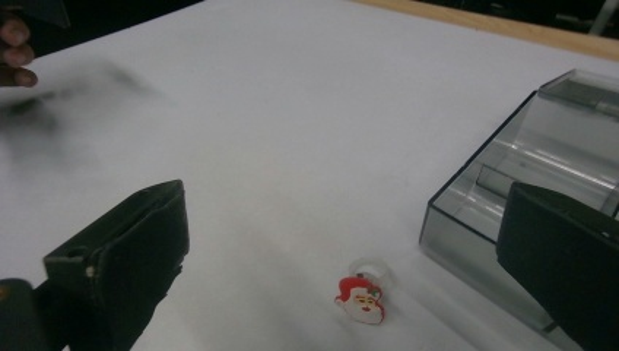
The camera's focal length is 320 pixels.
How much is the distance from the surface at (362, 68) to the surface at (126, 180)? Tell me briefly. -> They're about 23.5cm apart.
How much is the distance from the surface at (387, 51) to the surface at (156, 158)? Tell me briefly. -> They're about 25.1cm apart.
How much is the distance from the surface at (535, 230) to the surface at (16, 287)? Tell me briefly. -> They're about 10.4cm apart.
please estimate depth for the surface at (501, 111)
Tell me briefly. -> The depth is 25.1cm.
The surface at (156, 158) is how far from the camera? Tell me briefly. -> About 24.7cm from the camera.
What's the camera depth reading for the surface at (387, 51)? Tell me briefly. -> Looks like 33.7cm.
